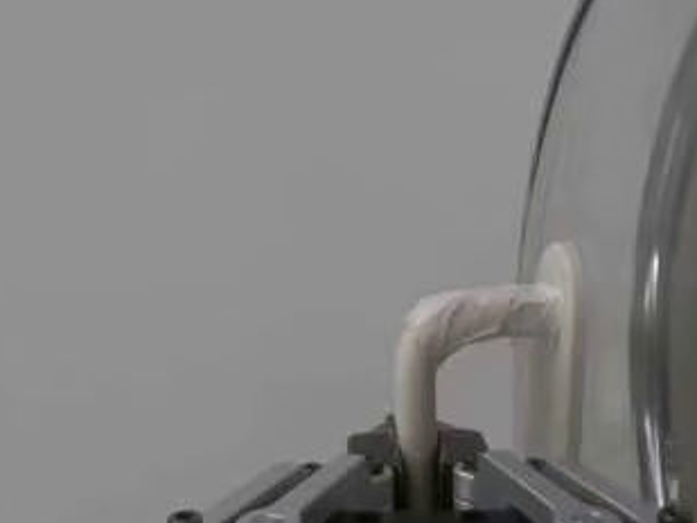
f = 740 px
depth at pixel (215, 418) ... 51.7 centimetres
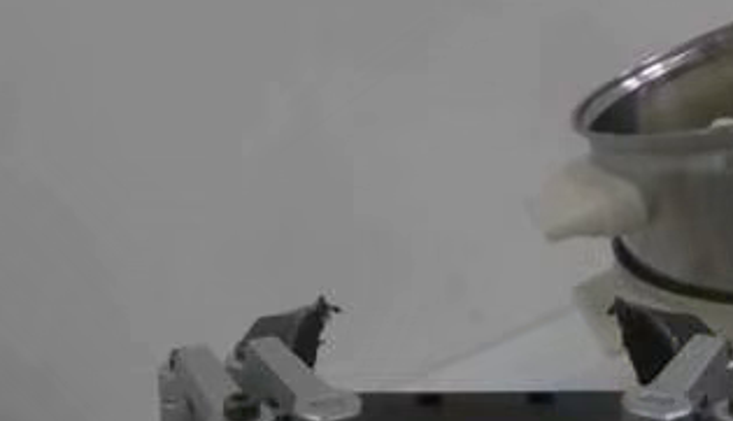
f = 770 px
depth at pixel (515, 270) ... 70.6 centimetres
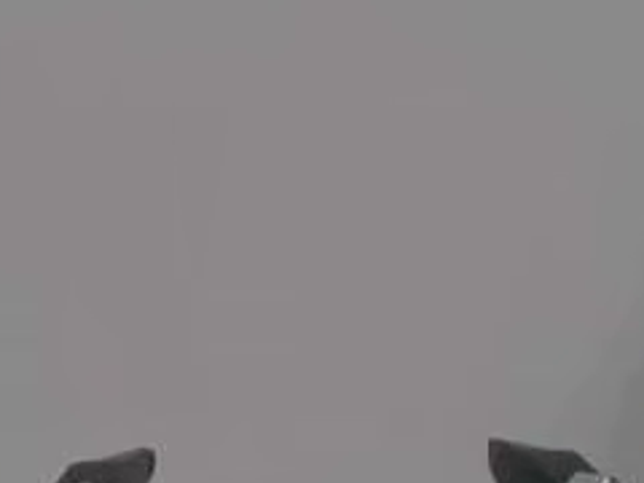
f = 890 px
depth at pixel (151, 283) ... 63.0 centimetres
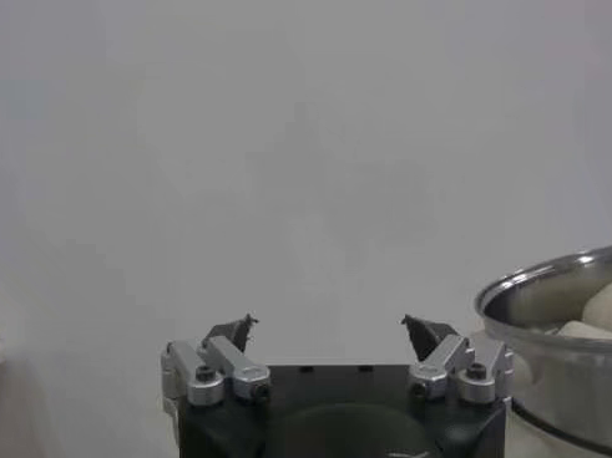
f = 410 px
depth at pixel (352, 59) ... 61.6 centimetres
